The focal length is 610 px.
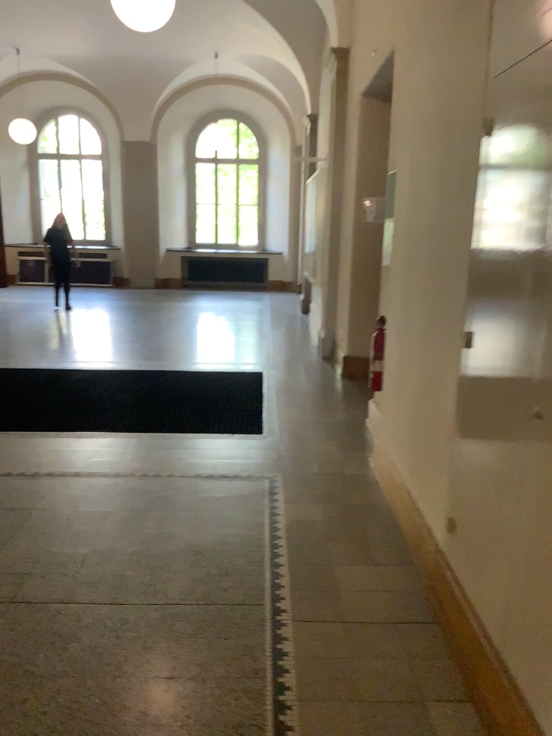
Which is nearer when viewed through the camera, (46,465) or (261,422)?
(46,465)

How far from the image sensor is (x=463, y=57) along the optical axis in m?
2.28

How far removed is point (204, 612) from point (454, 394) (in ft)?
4.11

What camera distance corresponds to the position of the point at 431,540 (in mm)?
2506

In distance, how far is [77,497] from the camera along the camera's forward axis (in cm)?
331

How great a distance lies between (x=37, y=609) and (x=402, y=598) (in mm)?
1431

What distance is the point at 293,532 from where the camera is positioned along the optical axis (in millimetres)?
3016

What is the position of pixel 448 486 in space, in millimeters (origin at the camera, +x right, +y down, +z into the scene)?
(642, 466, 2275)

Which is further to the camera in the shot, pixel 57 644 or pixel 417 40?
pixel 417 40

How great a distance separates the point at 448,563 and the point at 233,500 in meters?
1.37

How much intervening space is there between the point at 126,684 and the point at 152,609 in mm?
392

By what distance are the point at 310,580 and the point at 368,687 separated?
24.7 inches

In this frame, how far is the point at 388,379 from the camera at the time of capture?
3.23m

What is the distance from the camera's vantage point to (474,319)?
188 centimetres

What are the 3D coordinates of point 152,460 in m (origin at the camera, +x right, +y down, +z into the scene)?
(-0.77, 0.63, 3.88)

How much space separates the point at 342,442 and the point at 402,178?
1996 millimetres

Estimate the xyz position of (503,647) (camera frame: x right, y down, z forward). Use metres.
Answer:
(0.63, 0.79, 1.70)

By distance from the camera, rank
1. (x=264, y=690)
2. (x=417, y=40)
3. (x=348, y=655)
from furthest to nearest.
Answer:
(x=417, y=40)
(x=348, y=655)
(x=264, y=690)

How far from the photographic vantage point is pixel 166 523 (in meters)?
3.05

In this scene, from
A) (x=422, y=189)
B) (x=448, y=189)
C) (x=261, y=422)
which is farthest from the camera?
(x=261, y=422)

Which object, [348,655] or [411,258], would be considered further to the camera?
[411,258]

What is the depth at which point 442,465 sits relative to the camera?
2.34 m

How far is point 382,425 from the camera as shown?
3.37 meters
